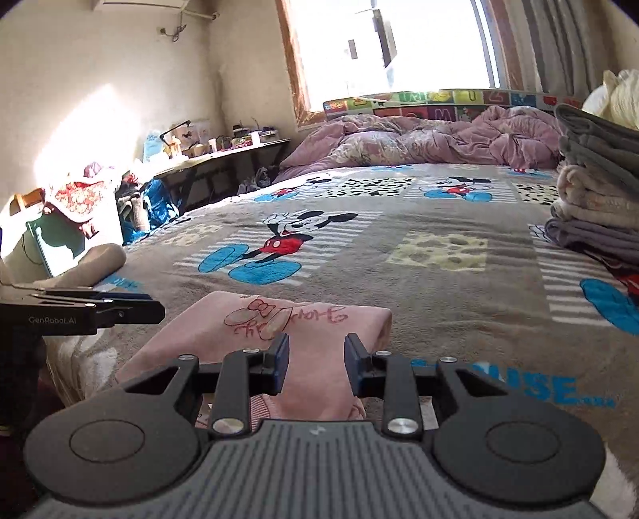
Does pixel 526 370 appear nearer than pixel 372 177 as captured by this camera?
Yes

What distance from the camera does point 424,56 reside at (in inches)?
55.12

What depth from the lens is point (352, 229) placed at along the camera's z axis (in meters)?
0.484

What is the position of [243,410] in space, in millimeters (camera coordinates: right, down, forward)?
(-17, 33, 64)

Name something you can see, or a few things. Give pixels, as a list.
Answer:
- cluttered desk [216, 148]

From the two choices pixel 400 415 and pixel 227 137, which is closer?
pixel 400 415

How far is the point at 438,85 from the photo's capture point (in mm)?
1435

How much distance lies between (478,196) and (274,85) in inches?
74.55

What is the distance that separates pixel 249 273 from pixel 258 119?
202.5 centimetres

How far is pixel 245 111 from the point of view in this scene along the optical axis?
2057 mm

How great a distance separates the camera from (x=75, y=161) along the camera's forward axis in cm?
126.1

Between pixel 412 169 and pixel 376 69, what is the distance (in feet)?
3.894

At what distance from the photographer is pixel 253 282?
0.382 meters

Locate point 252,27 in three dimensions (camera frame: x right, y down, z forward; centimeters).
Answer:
(-48.0, -184.2, 166.0)

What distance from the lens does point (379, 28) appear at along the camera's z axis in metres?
1.415

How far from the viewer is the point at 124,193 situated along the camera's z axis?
4.048 ft

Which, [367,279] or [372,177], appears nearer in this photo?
[367,279]

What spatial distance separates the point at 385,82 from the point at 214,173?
4.954ft
